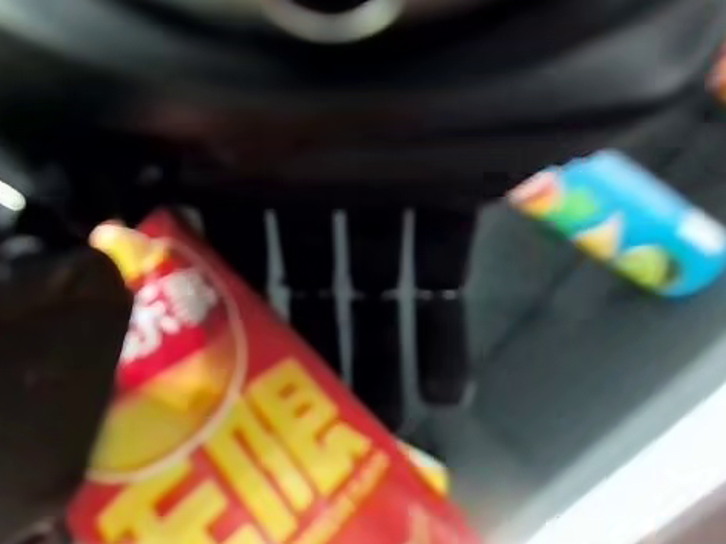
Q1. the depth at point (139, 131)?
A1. about 5.7 centimetres

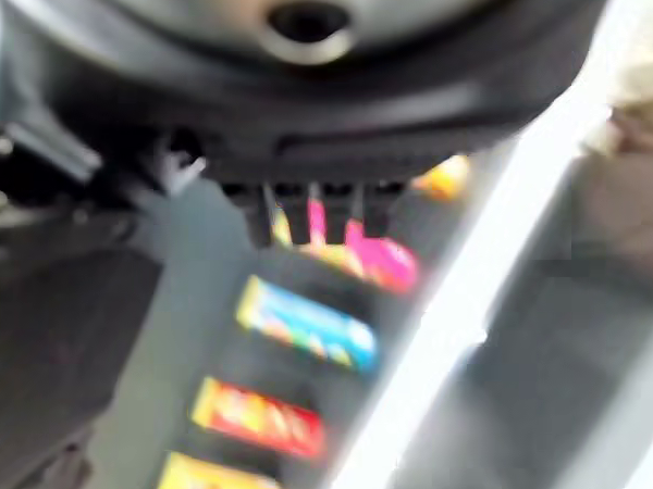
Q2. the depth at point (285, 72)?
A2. about 4.9 centimetres

